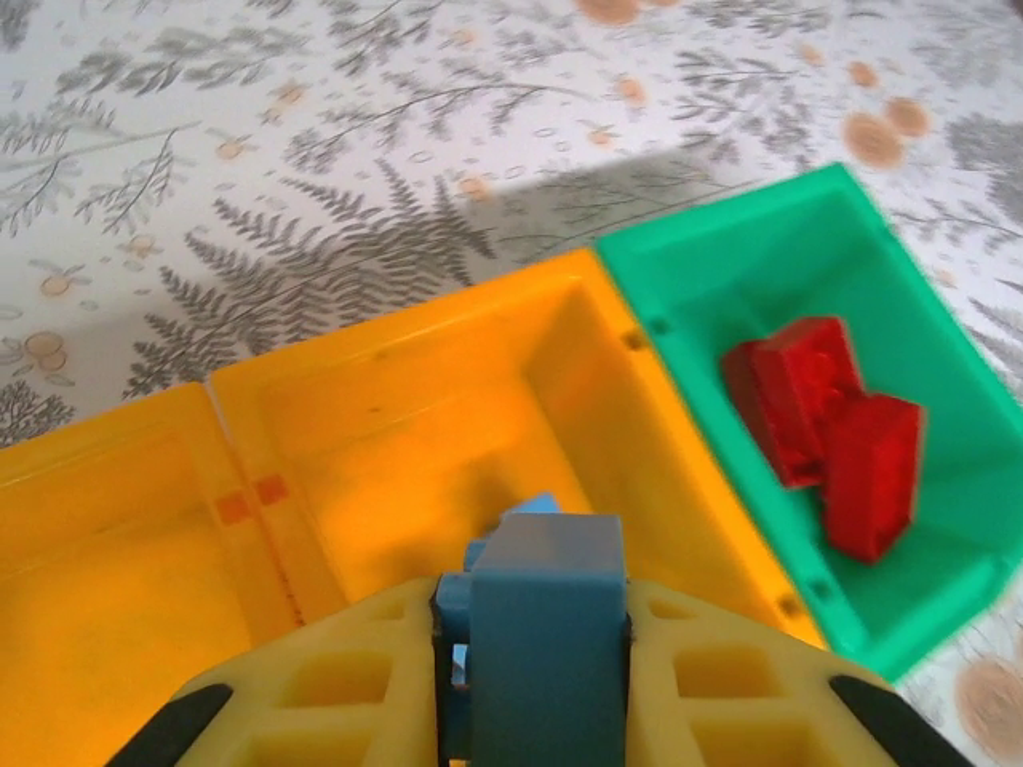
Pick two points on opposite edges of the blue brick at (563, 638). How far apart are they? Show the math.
True size ~ 1.9 cm
Opposite edges: (470, 638), (628, 638)
Size in pixels = 628 - 470 = 158 px
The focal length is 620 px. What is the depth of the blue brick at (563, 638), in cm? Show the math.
Depth = focal length * true size / size in pixels = 620 * 1.9 / 158 = 7.5 cm
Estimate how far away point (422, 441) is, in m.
0.242
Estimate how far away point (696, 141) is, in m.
0.338
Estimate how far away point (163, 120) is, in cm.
26.7
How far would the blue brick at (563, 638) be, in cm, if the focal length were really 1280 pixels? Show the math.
Depth = focal length * true size / size in pixels = 1280 * 1.9 / 158 = 15.4 cm
